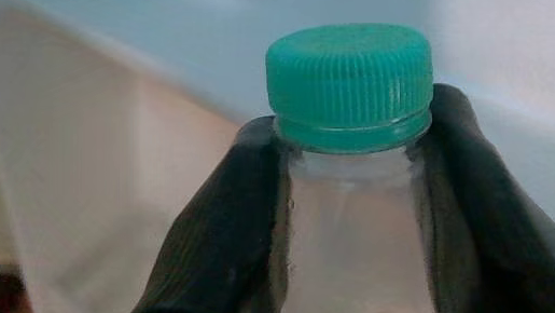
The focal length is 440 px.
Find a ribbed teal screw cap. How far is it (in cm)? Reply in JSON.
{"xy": [349, 86], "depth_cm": 7.0}
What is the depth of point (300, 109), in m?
0.074
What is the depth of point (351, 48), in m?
0.072
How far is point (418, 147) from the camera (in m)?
0.080
